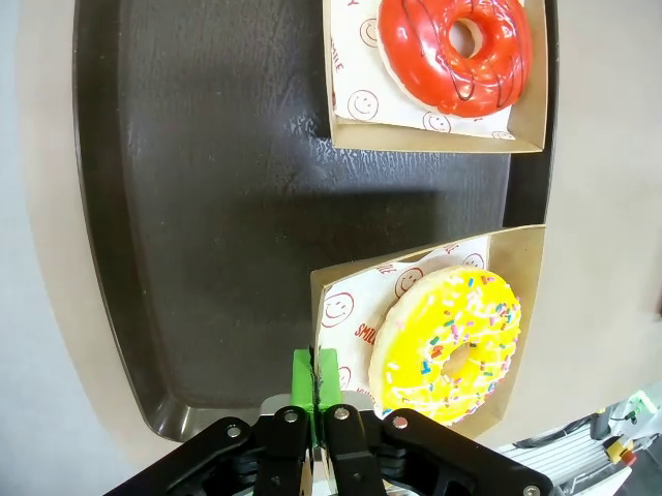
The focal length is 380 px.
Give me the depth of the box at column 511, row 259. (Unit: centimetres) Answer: 18.9 centimetres
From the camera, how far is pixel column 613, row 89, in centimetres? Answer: 22.6 centimetres
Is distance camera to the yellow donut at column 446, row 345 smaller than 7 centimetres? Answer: nope
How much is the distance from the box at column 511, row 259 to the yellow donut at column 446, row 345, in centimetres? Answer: 6.6 centimetres
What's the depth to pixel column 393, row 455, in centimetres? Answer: 9.2 centimetres
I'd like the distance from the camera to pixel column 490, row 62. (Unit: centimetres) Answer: 17.1 centimetres
